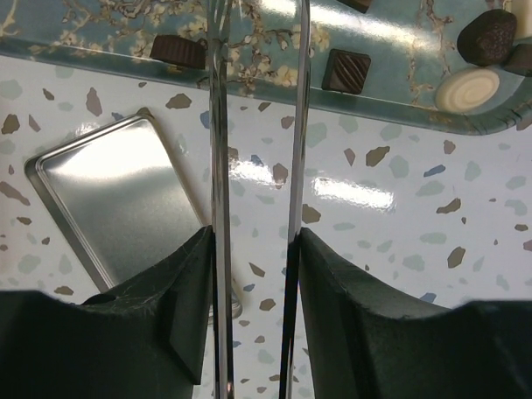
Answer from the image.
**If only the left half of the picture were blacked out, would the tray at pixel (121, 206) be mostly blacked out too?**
yes

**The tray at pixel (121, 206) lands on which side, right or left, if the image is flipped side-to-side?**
right

